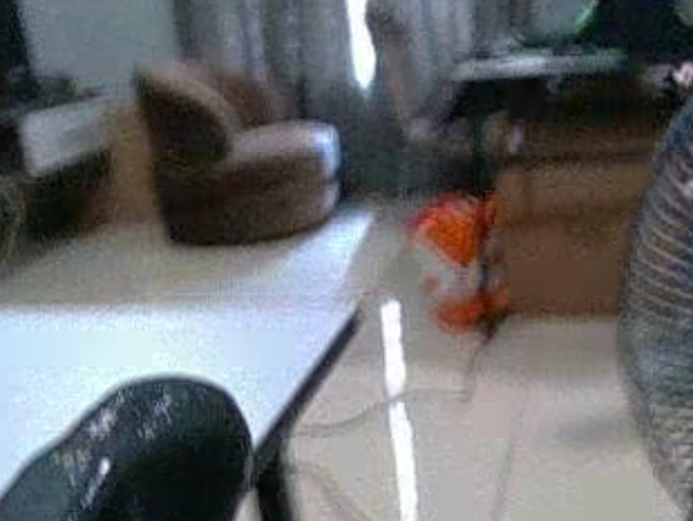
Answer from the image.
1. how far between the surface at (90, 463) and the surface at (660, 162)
About 0.517 meters, straight-line.
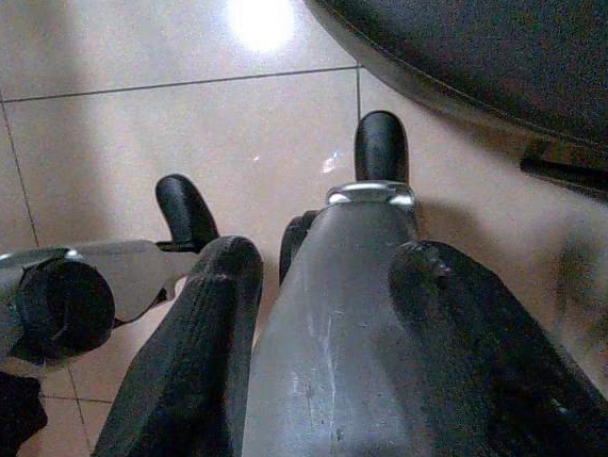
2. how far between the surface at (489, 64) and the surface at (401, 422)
About 0.146 meters, straight-line.
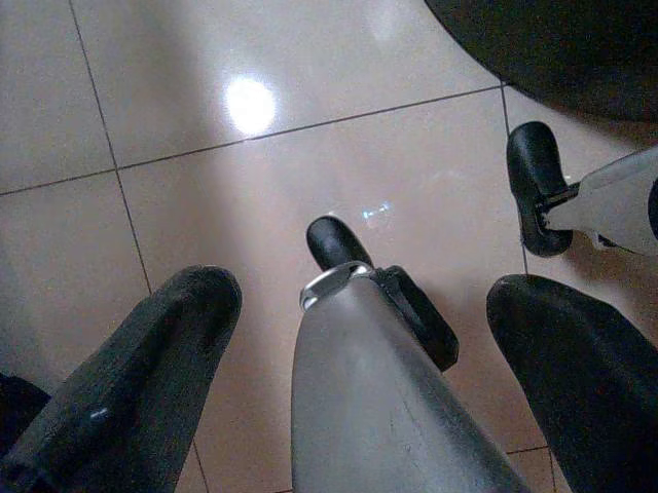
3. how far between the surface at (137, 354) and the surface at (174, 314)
About 0.011 meters, straight-line.
